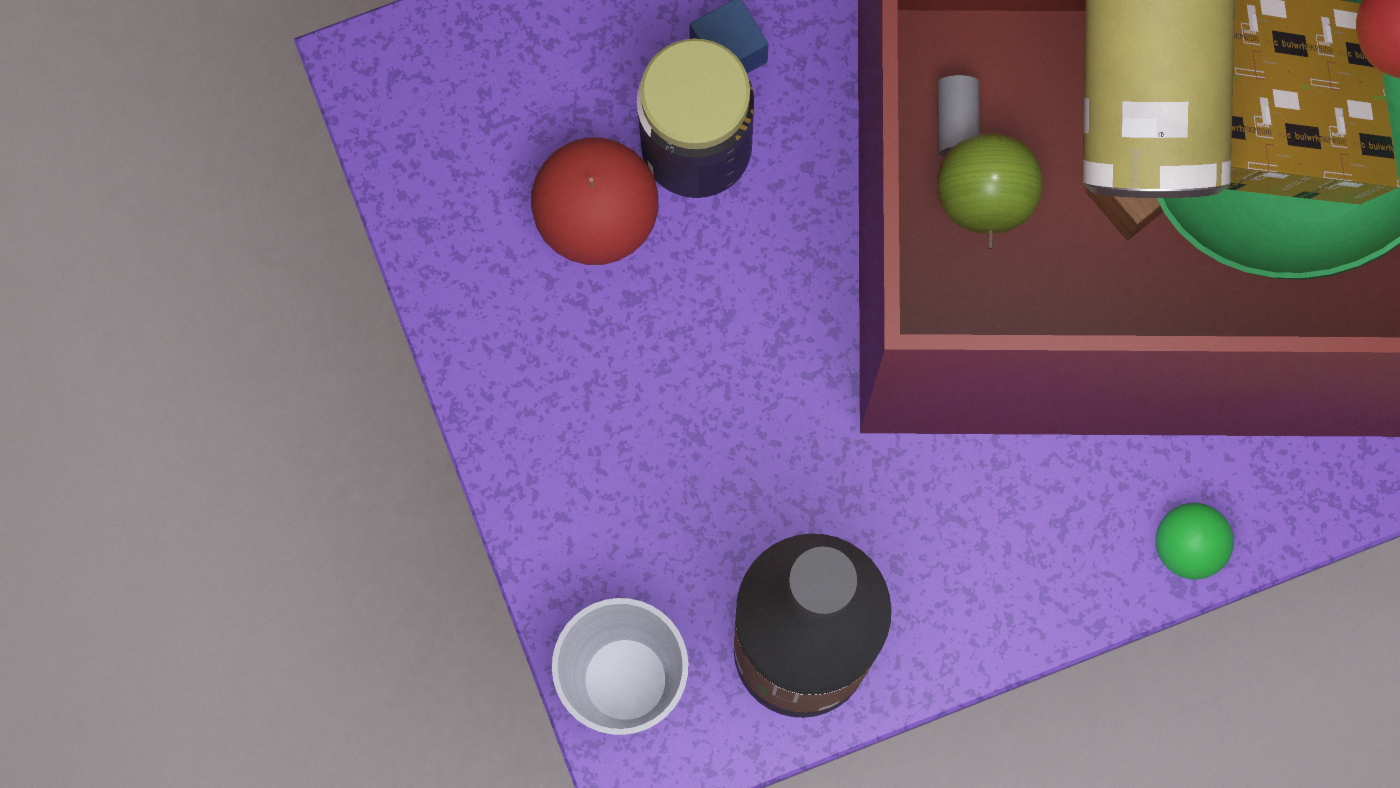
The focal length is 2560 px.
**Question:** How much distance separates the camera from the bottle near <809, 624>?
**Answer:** ~1.2m

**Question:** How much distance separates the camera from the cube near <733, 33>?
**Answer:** ~1.5m

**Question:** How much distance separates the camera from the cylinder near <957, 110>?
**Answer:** ~1.5m

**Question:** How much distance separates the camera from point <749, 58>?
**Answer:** ~1.5m

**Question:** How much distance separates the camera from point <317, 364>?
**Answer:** ~2.1m

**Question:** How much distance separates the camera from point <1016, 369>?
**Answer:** ~1.3m

